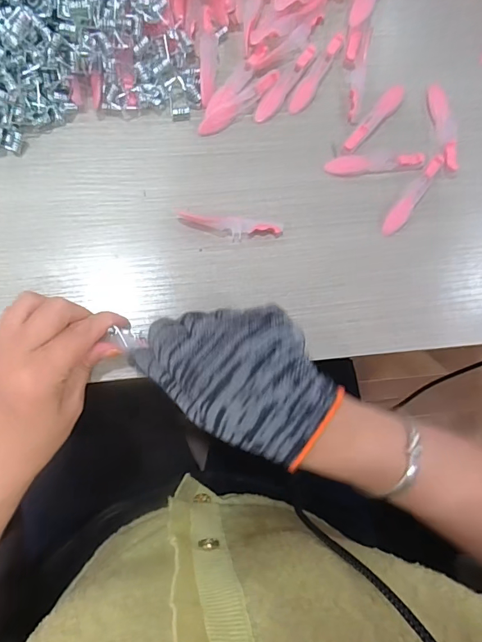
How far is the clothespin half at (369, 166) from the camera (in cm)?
33.3
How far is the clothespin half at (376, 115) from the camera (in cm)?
33.9
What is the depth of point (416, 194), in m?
0.328
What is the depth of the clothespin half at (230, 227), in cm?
32.0
